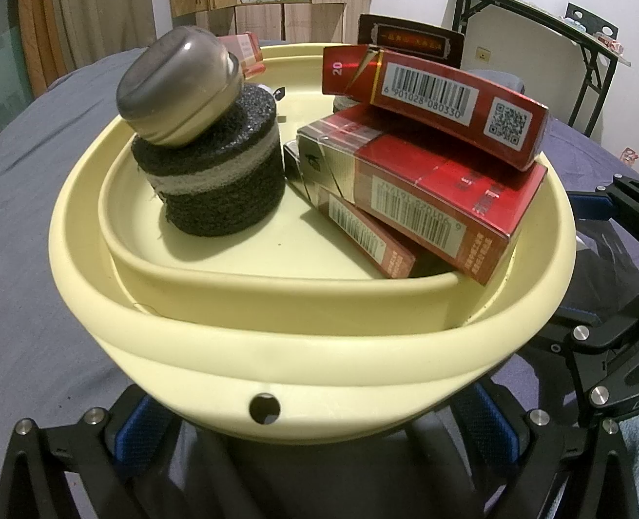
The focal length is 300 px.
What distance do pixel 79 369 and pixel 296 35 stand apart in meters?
1.782

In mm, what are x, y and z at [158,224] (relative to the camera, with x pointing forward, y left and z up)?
(129, 78, 17)

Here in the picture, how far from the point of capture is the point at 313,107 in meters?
0.199

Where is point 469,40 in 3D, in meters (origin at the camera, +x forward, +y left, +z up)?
(1.256, -0.897, 1.315)

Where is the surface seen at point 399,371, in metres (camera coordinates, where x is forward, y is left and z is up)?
(0.054, -0.016, -0.022)

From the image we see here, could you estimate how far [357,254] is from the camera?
0.120 m

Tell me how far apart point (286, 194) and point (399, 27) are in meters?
0.108

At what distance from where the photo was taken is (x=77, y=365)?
89 mm

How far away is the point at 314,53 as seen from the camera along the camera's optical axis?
0.205 meters

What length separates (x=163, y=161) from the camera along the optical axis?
0.302ft

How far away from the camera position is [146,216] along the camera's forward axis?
130 millimetres

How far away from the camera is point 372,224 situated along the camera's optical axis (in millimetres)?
104

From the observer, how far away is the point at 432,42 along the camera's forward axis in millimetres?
118

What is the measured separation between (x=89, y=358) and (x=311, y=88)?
23.8 cm

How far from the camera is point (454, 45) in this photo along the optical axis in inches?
4.66

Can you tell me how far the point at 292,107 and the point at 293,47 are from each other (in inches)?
2.49
